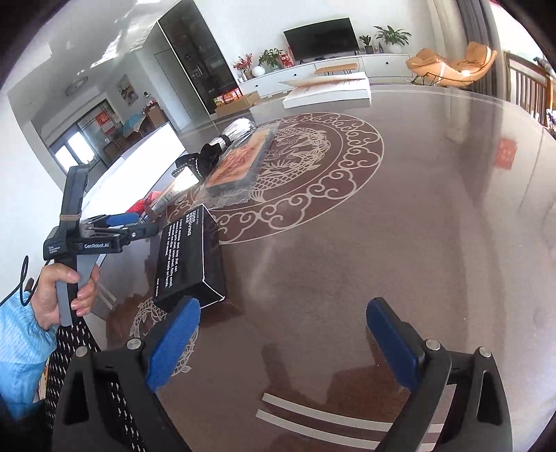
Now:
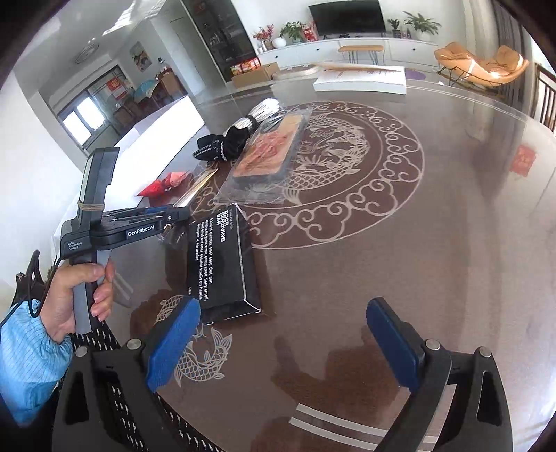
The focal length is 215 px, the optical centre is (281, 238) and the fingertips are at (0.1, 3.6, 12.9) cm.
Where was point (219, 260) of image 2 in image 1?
[185, 251]
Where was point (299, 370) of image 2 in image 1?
[274, 360]
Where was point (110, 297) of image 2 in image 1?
[92, 296]
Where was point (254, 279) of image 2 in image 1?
[221, 272]
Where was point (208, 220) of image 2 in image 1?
[179, 221]
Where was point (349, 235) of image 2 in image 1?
[309, 219]
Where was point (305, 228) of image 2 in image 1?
[267, 221]
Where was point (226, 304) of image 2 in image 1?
[187, 289]
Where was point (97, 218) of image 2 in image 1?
[73, 226]
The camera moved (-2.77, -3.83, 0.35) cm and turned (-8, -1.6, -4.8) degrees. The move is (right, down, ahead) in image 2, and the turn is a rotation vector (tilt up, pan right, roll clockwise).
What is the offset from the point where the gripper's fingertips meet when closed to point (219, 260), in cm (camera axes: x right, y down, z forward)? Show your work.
Match in image 1: (185, 251)
Lens distortion: small
Without the rotation = (185, 251) rotated by (8, 1.6, 4.8) degrees = (192, 213)
Shift in y = 213 - 260 = -47 px
Pixels from centre = 213 - 238 = -25 px
Depth = (focal length * move down - pixels from centre * move ahead) / shift = (215 * (-3.83) - (-25) * 0.35) / (-47) = (-823.45 - (-8.75)) / (-47) = -814.7 / (-47) = 17.3 cm
Right of the camera = (x - centre x) * depth / focal length = (219 - 281) * 17.3 / 215 = -5.0 cm
Down from the camera = (y - centre y) * depth / focal length = (260 - 238) * 17.3 / 215 = 1.8 cm
From the fingertips = (right, down, depth) - fingertips = (-5.0, 1.8, 17.3) - (0.1, 3.6, 12.9) = (-5.1, -1.8, 4.4) cm
Would closing now pinch that exact spot? no
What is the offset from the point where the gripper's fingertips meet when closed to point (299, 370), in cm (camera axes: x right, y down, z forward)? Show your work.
Match in image 1: (274, 360)
Lens distortion: too large to triangulate
Depth by eye ≈ 13.9 cm
Right of the camera ≈ 1.3 cm
Down from the camera ≈ 9.9 cm
From the fingertips = (right, down, depth) - fingertips = (1.3, 9.9, 13.9) - (0.1, 3.6, 12.9) = (1.2, 6.3, 1.0) cm
Would closing now pinch that exact spot? no
